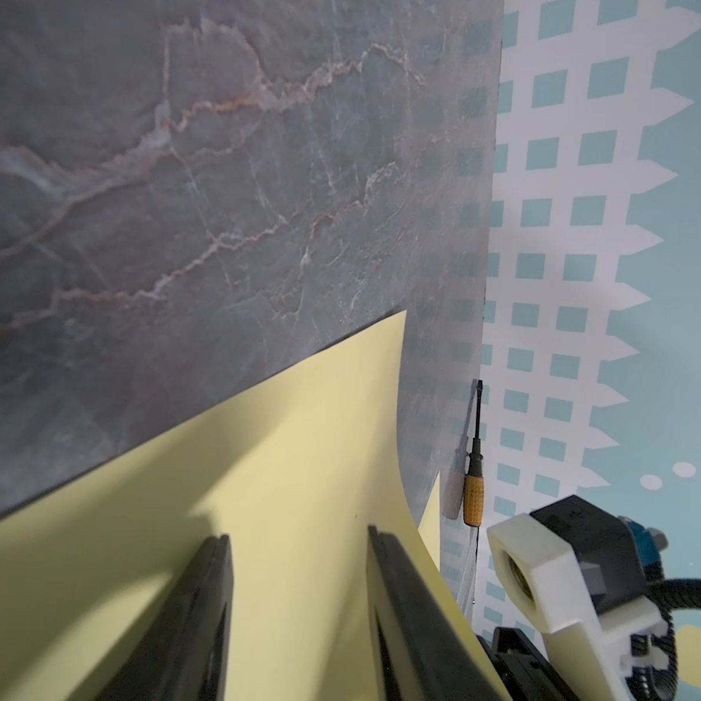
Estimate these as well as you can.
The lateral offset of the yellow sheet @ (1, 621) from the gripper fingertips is 1.7 inches to the left.
